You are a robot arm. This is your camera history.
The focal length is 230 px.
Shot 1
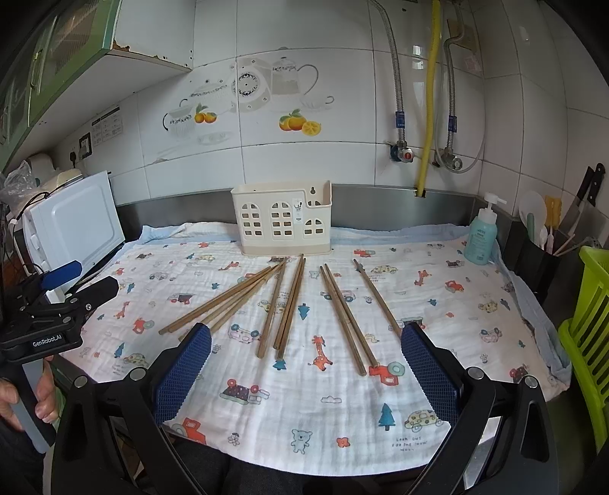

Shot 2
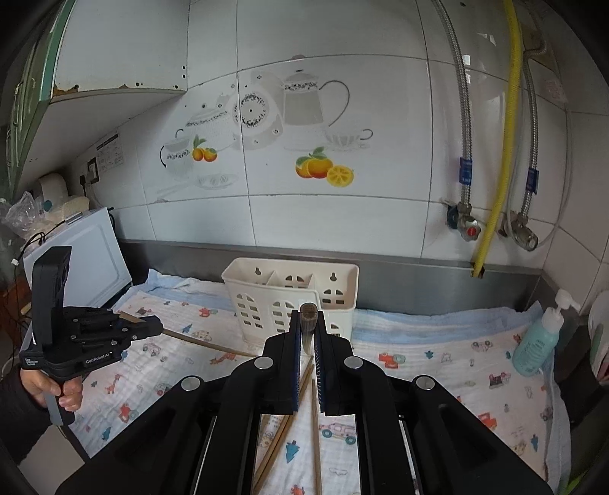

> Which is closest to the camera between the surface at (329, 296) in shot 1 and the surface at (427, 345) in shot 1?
the surface at (427, 345) in shot 1
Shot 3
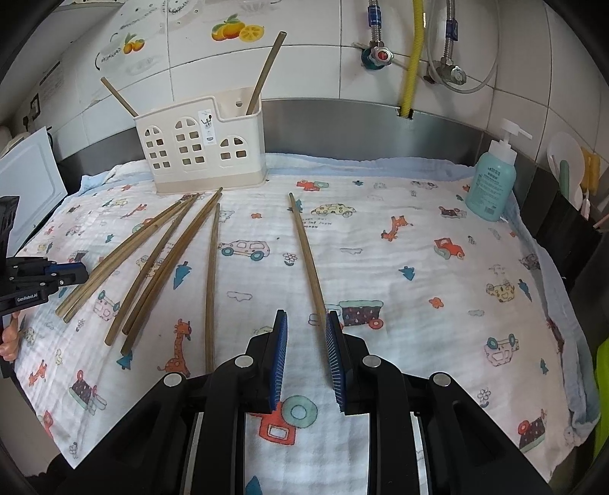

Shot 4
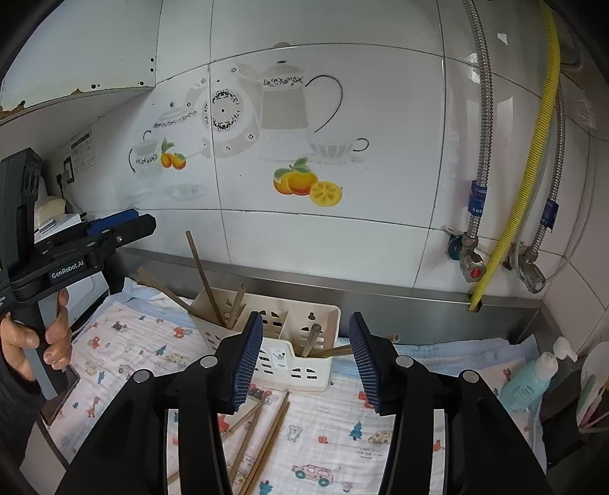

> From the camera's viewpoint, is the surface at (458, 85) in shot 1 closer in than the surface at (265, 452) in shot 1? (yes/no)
No.
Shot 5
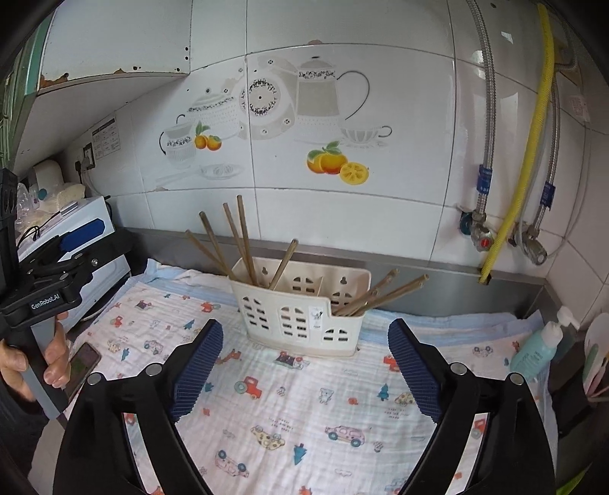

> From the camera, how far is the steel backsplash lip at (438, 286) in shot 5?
Roughly 37.9cm from the viewpoint.
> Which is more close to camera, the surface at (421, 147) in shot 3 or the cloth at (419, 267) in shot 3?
The cloth at (419, 267) in shot 3 is nearer the lens.
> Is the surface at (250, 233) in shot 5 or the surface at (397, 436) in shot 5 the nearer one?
Going with the surface at (397, 436) in shot 5.
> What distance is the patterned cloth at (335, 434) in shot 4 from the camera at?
About 26.0cm from the camera.
